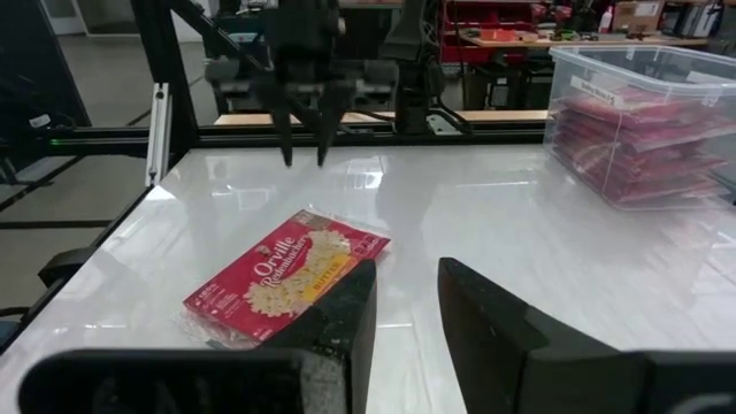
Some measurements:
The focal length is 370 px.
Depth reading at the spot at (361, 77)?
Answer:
34.2 cm
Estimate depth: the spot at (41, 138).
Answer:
56.2 cm
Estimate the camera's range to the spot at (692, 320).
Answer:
29.2 cm
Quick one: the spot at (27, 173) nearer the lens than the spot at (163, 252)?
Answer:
no
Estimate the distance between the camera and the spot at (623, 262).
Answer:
35.1 cm
